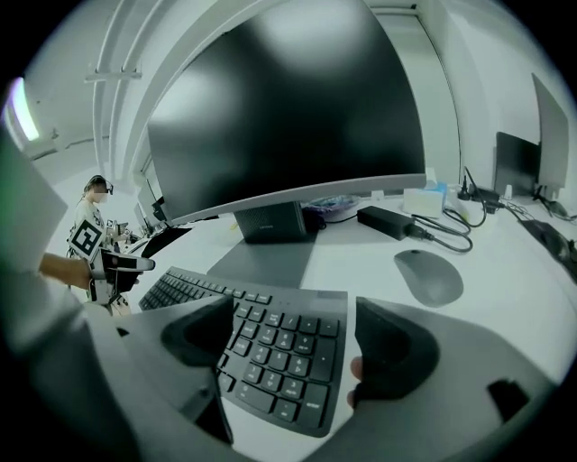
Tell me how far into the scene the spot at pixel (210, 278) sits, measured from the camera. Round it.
22 cm.
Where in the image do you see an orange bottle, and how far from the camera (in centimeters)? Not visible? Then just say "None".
None
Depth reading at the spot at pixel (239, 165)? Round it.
About 18 cm from the camera.
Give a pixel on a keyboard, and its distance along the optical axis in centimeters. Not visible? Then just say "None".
(284, 347), 10 cm
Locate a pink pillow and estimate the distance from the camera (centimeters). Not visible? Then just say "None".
None
